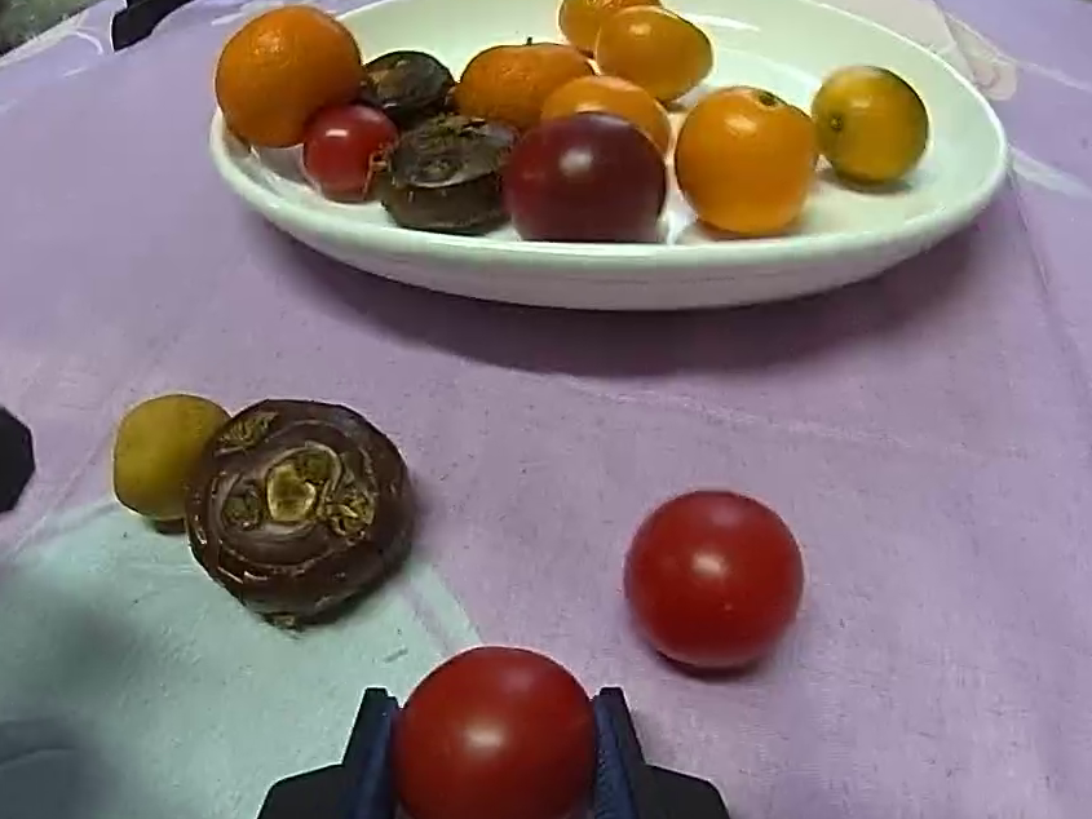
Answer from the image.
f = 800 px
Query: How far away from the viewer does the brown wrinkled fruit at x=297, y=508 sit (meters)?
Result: 0.138 m from the camera.
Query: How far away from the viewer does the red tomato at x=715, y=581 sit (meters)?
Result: 0.116 m from the camera.
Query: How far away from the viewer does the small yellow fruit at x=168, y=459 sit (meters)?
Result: 0.149 m from the camera.
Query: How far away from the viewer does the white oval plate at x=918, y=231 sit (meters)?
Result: 0.148 m from the camera.
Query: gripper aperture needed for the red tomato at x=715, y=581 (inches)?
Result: Maybe 1.1 in.
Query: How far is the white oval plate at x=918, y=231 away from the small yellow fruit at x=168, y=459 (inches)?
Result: ~6.5 in
